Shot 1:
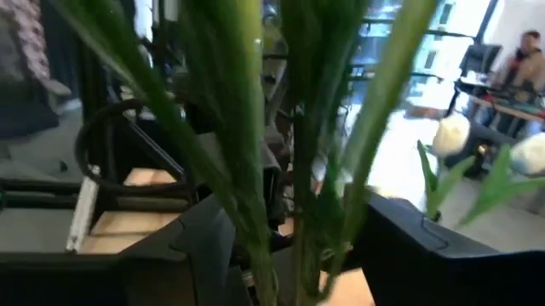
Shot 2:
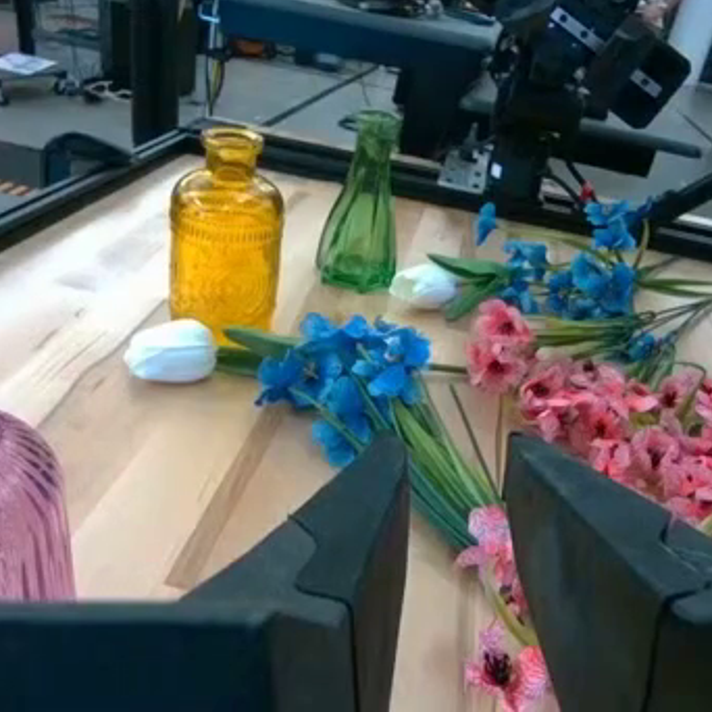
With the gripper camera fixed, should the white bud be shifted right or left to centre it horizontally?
right
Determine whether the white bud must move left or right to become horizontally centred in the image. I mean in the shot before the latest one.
left
